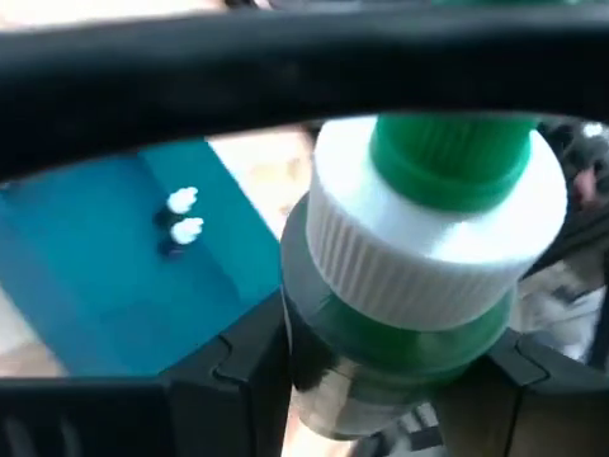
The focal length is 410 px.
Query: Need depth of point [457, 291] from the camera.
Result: 5.1 centimetres.
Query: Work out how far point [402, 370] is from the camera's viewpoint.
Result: 6.1 centimetres.
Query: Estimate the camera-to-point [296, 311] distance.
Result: 6.5 centimetres.
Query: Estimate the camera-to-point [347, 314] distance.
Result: 6.1 centimetres.
